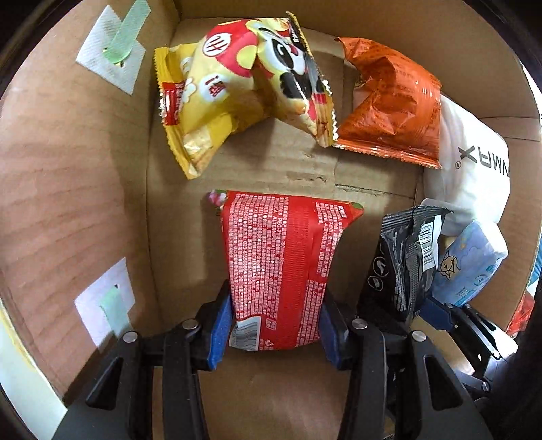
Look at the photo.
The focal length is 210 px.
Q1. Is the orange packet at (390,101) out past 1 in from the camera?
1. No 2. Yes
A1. 2. Yes

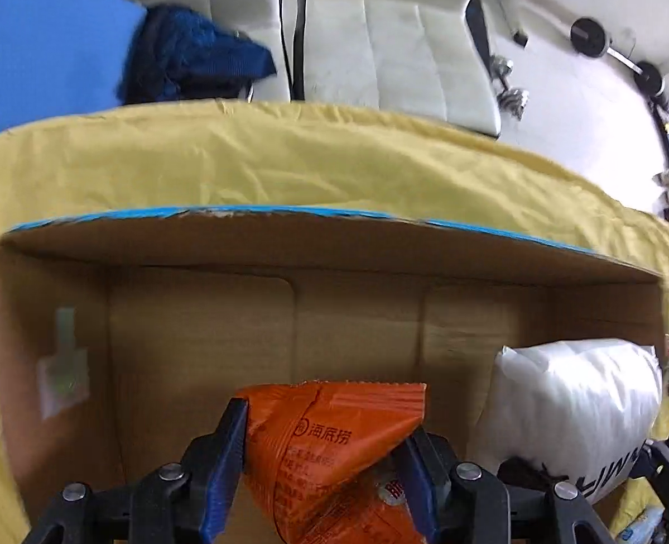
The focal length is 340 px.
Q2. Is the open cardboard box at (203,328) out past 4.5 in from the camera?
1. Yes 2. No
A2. 1. Yes

